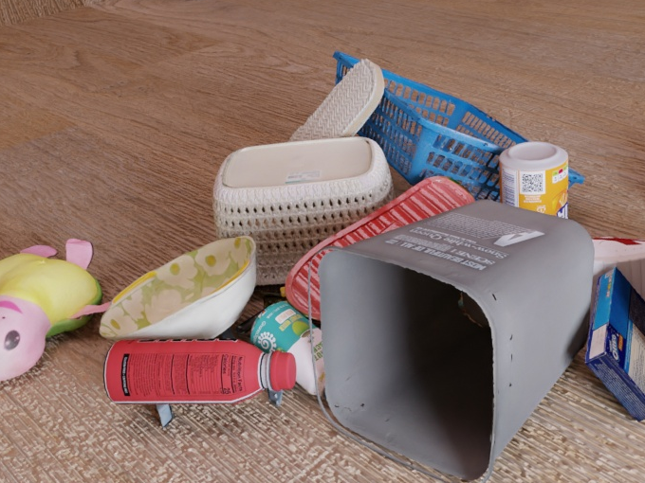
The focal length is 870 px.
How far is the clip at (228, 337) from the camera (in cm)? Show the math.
Edge pixels: (156, 410), (282, 391)
Actual size ~ 13.2 cm
Apparent size = sqrt((282 - 156)**2 + (410 - 391)**2) = 127 px
Depth = focal length * actual size / apparent size = 870 * 13.2 / 127 = 90.4 cm
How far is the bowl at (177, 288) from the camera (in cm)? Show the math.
Edge pixels: (100, 333), (256, 254)
Actual size ~ 19.0 cm
Apparent size = sqrt((256 - 100)**2 + (333 - 254)**2) = 175 px
Depth = focal length * actual size / apparent size = 870 * 19.0 / 175 = 94.5 cm
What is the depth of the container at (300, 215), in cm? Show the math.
Edge pixels: (213, 196), (391, 196)
Actual size ~ 22.1 cm
Apparent size = 391 - 213 = 178 px
Depth = focal length * actual size / apparent size = 870 * 22.1 / 178 = 108.0 cm
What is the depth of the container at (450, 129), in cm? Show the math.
Edge pixels: (358, 130), (498, 191)
Actual size ~ 21.3 cm
Apparent size = sqrt((498 - 358)**2 + (191 - 130)**2) = 153 px
Depth = focal length * actual size / apparent size = 870 * 21.3 / 153 = 121.1 cm
